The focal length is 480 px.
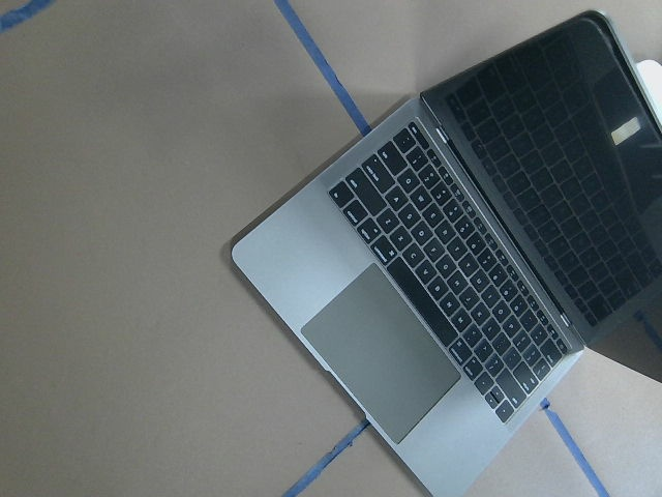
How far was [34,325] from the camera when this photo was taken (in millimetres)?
328

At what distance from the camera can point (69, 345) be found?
0.335 metres

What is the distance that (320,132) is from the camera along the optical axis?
39.4cm

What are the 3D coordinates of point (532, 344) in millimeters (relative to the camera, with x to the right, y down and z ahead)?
(193, 89, 462)

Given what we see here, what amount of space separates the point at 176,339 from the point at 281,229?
11.5 centimetres

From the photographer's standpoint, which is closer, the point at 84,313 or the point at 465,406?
the point at 84,313

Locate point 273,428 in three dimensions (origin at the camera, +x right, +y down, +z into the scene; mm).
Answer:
(-46, 141, 385)

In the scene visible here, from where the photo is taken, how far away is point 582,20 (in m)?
0.231

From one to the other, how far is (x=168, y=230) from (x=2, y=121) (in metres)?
0.127

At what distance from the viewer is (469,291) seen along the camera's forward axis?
43.8 centimetres

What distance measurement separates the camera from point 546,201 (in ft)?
1.305

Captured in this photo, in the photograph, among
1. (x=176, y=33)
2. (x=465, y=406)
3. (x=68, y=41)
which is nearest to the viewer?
(x=68, y=41)

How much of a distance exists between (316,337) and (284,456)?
0.324 ft

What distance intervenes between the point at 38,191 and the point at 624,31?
1.875ft

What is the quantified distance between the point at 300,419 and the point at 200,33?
1.020ft

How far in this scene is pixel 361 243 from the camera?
0.404 metres

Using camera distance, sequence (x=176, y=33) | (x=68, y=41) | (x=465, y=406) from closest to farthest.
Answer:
(x=68, y=41) → (x=176, y=33) → (x=465, y=406)

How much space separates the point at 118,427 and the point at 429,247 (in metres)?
0.284

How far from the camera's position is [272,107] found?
380 mm

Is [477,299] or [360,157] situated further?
[477,299]

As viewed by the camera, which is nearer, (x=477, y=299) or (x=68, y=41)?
(x=68, y=41)

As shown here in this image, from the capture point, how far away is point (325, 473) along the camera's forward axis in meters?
0.401

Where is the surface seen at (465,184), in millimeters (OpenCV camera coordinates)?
(122, -60, 436)
